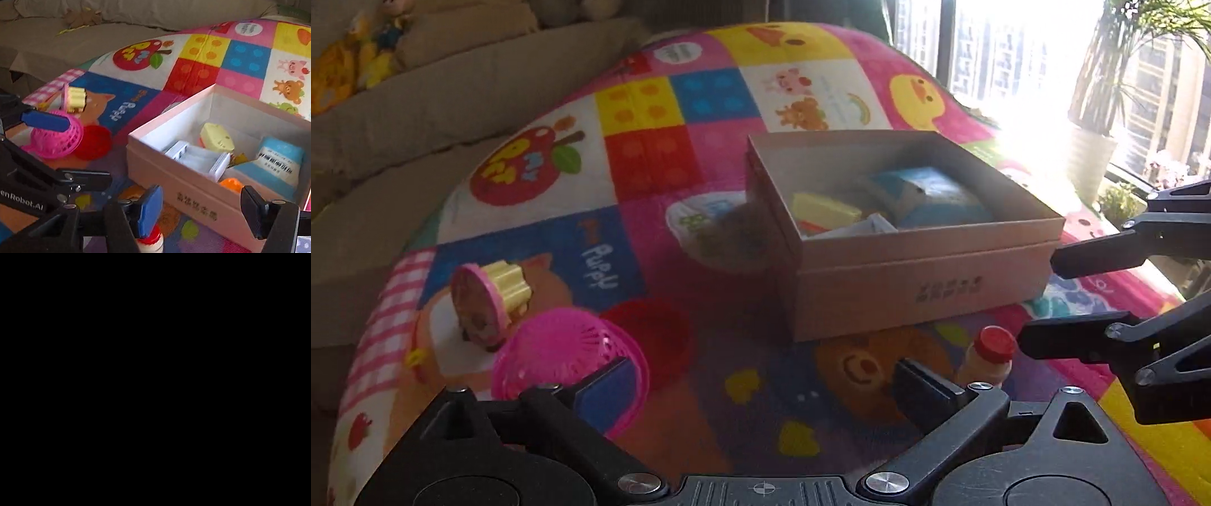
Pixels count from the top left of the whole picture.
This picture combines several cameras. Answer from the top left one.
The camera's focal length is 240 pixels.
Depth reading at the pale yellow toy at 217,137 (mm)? Its depth is about 342 millimeters.
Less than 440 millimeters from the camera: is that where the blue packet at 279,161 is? Yes
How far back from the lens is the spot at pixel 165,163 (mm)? Roughly 252 millimeters from the viewpoint.
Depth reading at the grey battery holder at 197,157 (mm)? Roughly 322 millimeters from the viewpoint.
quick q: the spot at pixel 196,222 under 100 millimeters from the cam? No
